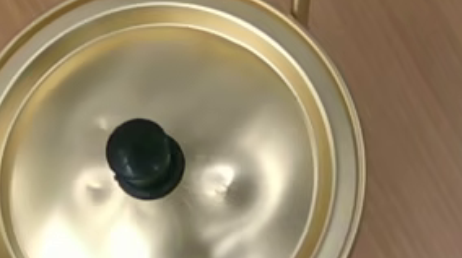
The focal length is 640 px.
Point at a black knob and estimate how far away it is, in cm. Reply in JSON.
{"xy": [143, 156], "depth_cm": 22.8}
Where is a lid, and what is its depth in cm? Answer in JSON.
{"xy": [153, 190], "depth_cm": 24.0}
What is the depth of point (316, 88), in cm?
25.3
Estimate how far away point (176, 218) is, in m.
0.249
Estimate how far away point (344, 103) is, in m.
0.249
